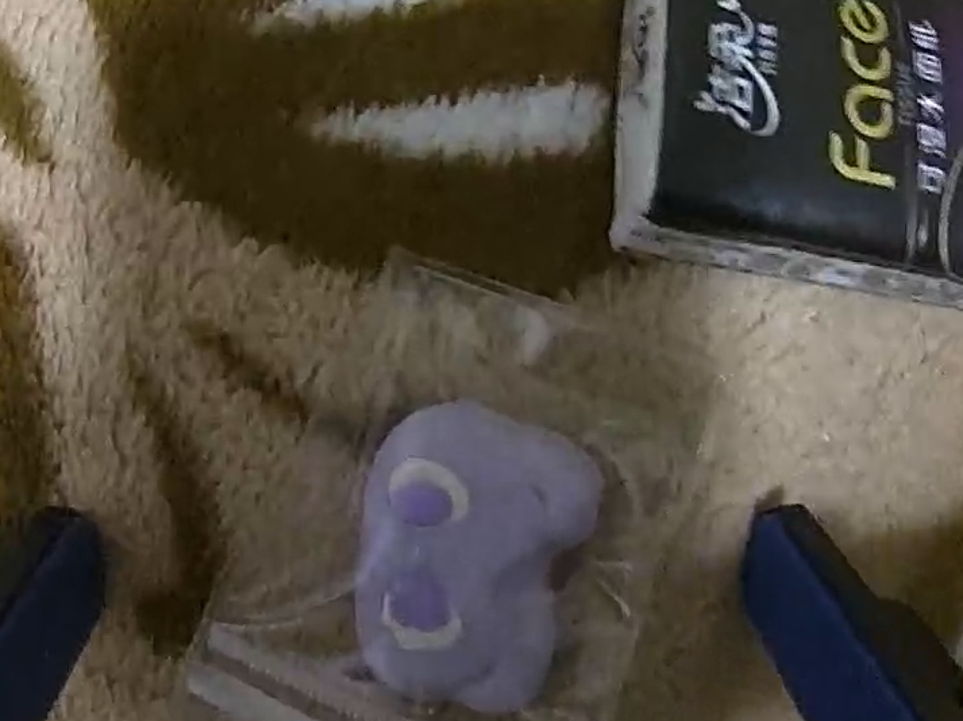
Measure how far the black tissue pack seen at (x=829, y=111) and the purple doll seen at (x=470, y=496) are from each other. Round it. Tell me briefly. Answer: roughly 7 centimeters
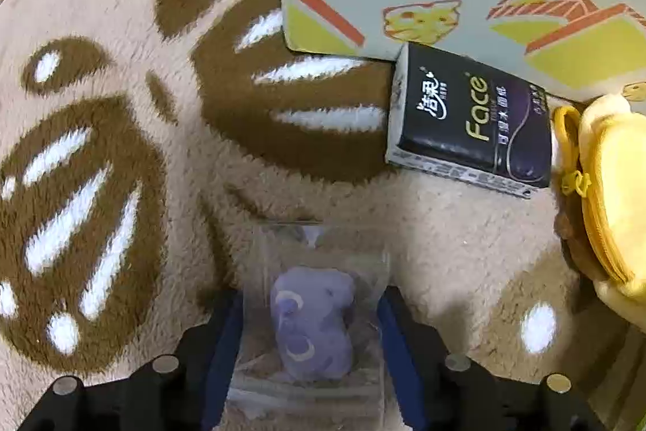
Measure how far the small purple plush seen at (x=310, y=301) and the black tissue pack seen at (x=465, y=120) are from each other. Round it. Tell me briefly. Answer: roughly 8 centimeters
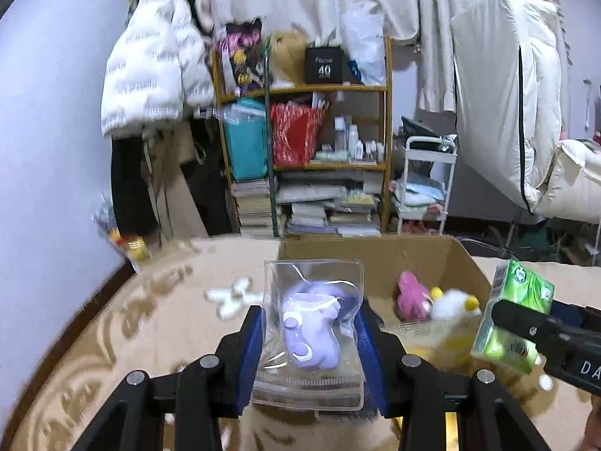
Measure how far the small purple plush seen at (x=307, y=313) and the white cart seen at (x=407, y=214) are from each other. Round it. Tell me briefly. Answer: roughly 88 centimeters
